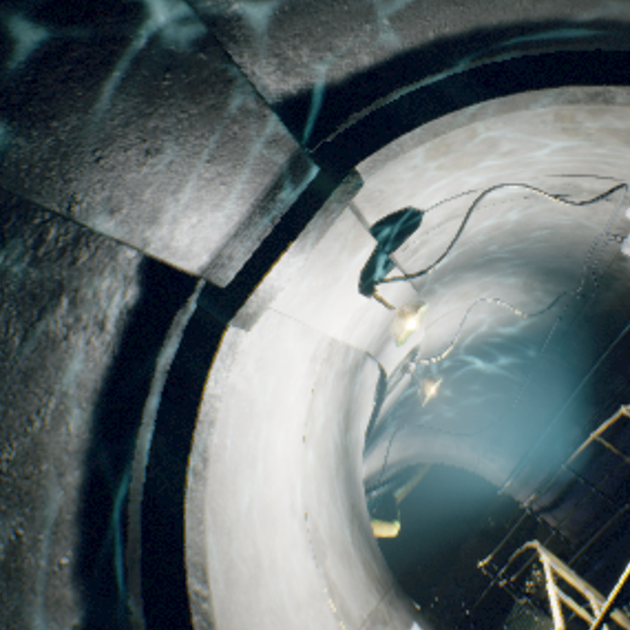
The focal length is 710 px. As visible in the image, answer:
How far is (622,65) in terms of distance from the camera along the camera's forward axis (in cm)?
349

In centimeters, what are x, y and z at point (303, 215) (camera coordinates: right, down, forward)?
(-4, -56, 384)

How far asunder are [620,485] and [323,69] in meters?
10.8

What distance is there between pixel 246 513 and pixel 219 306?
1.89 metres

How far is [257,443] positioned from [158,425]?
5.26 ft

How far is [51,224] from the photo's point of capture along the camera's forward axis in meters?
2.69

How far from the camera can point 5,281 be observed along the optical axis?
264cm

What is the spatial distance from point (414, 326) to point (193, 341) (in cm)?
243

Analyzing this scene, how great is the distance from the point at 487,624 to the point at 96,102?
22.7 m

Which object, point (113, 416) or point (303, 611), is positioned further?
point (303, 611)

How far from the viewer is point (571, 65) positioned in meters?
3.57

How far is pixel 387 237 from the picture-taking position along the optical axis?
5.94 metres

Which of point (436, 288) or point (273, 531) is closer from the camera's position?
point (273, 531)

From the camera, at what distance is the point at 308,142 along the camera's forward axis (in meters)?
3.76

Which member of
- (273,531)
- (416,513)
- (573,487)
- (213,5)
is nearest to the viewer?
(213,5)

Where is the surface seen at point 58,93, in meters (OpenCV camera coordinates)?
(-0.75, -0.67, 2.15)

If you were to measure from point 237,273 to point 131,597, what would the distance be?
155 cm

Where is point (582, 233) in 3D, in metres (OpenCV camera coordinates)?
(2.93, -0.89, 7.36)

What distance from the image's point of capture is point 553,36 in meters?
3.44

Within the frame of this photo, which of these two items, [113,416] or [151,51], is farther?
[113,416]

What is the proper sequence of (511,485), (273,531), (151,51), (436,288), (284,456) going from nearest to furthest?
1. (151,51)
2. (273,531)
3. (284,456)
4. (436,288)
5. (511,485)

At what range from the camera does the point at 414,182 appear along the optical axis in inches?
203

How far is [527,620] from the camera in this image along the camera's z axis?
66.1 ft
